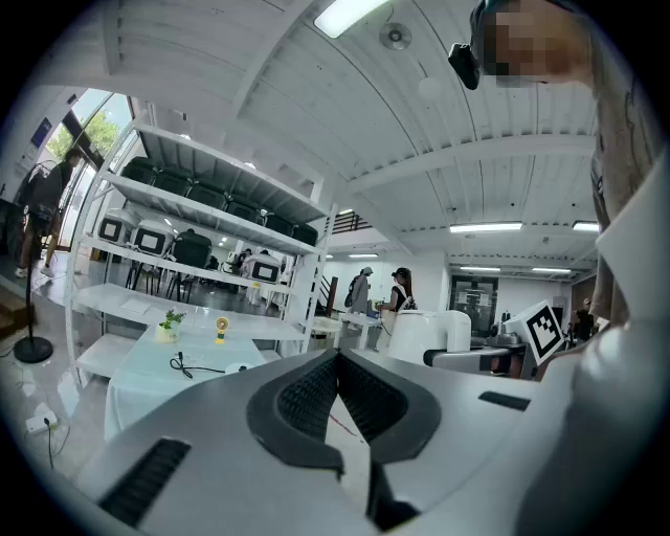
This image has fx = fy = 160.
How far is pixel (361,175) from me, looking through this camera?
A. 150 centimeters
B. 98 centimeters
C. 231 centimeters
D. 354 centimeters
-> C
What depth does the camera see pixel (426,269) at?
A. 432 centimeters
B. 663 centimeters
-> A
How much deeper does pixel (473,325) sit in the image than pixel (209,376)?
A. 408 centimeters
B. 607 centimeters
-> A
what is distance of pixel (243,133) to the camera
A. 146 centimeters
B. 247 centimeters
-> A
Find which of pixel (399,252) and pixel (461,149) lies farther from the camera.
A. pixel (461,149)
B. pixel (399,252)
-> B
